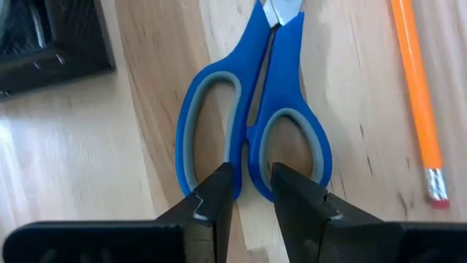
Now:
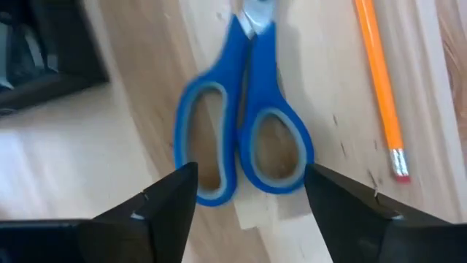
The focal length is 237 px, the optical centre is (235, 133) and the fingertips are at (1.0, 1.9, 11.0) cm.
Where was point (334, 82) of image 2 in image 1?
[362, 88]
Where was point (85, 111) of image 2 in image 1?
[85, 101]
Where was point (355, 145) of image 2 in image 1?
[384, 162]
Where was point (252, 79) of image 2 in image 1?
[270, 75]
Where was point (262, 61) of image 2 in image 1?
[284, 56]
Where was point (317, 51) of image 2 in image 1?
[345, 51]
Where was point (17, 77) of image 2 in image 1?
[15, 50]
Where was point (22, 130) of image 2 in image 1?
[14, 118]
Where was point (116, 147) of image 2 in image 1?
[114, 143]
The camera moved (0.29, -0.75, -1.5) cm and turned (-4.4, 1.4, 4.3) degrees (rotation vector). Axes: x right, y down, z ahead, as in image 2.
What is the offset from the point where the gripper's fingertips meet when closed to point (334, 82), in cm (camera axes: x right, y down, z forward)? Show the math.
Same point in image 1: (362, 88)
Lens distortion: small
Corrected for the turn = (362, 88) rotated by (4.4, -1.4, -4.3) degrees = (353, 60)
Shift in y = 60 − 82 = -22 px
Pixels from centre = 60 − 133 = -73 px
Depth = (focal length × move down − pixels from centre × move ahead) ÷ shift = (237 × (-0.75) − (-73) × (-1.5)) ÷ (-22) = (-177.75 − 109.5) ÷ (-22) = -287.25 ÷ (-22) = 13.1 cm
Right of the camera = (x − centre x) × depth ÷ focal length = (334 − 235) × 13.1 ÷ 237 = 5.5 cm
Down from the camera = (y − centre y) × depth ÷ focal length = (82 − 133) × 13.1 ÷ 237 = -2.8 cm
Offset = (right, down, depth) − fingertips = (5.5, -2.8, 13.1) − (1.0, 1.9, 11.0) = (4.5, -4.7, 2.1) cm
If I closed now, would that point be between the fingertips? no
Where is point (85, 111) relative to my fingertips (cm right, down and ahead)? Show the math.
Same point in image 1: (85, 101)
Lens distortion: small
Corrected for the turn = (85, 101) rotated by (4.4, -1.4, -4.3) degrees = (72, 94)
Shift in y = 94 − 111 = -17 px
Pixels from centre = 94 − 133 = -39 px
Depth = (focal length × move down − pixels from centre × move ahead) ÷ shift = (237 × (-0.75) − (-39) × (-1.5)) ÷ (-17) = (-177.75 − 58.5) ÷ (-17) = -236.25 ÷ (-17) = 13.9 cm
Right of the camera = (x − centre x) × depth ÷ focal length = (85 − 235) × 13.9 ÷ 237 = -8.8 cm
Down from the camera = (y − centre y) × depth ÷ focal length = (111 − 133) × 13.9 ÷ 237 = -1.3 cm
Offset = (right, down, depth) − fingertips = (-8.8, -1.3, 13.9) − (1.0, 1.9, 11.0) = (-9.8, -3.2, 2.9) cm
If I closed now, would that point be between the fingertips? no
